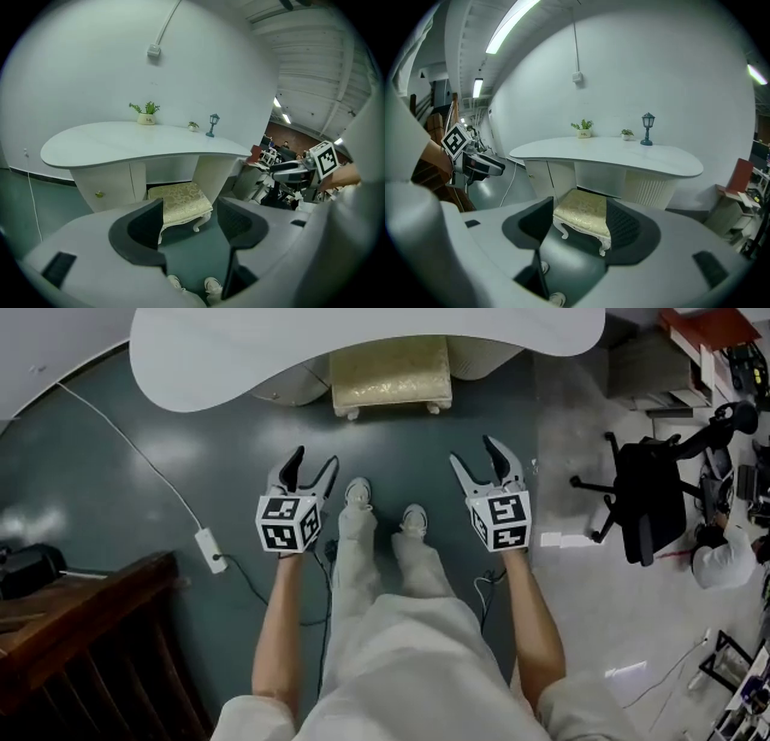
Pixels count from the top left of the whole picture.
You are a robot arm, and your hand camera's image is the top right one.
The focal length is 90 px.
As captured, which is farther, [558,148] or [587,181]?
[587,181]

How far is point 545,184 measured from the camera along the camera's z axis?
61.1cm

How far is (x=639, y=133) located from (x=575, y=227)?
2.655 feet

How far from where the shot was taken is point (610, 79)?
0.624 metres

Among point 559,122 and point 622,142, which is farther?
point 559,122

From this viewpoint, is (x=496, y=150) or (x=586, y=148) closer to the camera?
(x=586, y=148)

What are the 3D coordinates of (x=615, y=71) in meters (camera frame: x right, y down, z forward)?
(0.304, -0.686, 0.580)

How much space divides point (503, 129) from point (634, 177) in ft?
9.544

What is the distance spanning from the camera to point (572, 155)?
41.2cm

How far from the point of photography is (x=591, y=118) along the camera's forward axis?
32.60 inches

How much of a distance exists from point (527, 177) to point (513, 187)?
0.360 meters

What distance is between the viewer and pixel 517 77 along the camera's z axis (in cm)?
117.5

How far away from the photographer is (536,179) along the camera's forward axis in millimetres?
596

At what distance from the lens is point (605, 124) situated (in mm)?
781

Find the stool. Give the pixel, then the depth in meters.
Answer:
(582, 215), 0.459 meters

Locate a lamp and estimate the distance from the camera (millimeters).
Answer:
[648, 125], 452 millimeters

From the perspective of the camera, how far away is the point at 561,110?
0.959 metres

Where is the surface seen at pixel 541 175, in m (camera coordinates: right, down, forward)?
(-0.255, 0.151, 0.584)

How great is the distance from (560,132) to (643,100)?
90.1 cm
